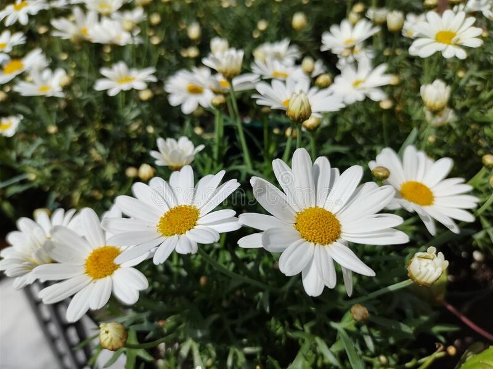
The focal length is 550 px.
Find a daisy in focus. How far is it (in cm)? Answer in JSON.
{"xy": [320, 220], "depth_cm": 15.1}
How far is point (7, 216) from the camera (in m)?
0.285
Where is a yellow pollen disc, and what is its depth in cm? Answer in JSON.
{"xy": [318, 225], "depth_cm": 14.9}
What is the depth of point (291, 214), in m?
0.152
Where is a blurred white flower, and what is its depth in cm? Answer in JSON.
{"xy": [426, 188], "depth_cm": 17.6}
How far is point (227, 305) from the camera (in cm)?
20.8
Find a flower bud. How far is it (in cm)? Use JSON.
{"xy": [426, 267], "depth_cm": 14.4}
